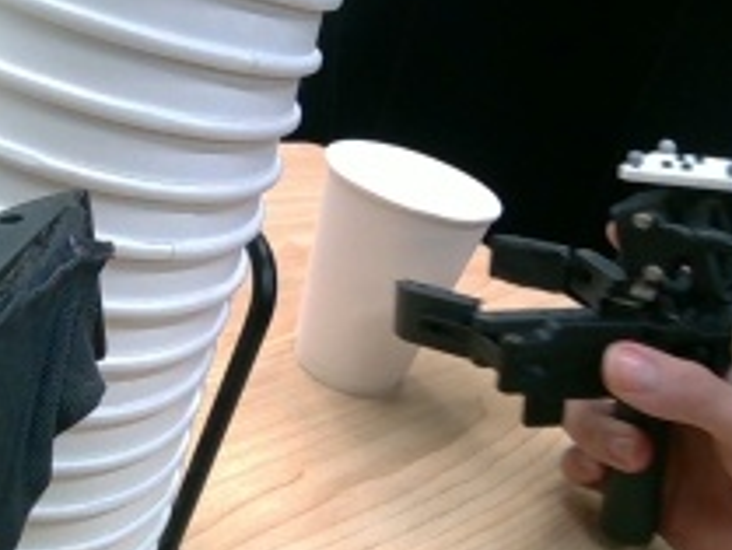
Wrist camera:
Is there a single cup in this image?
Answer:
Yes
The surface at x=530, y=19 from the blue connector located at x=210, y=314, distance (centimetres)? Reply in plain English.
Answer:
I don't see a blue connector.
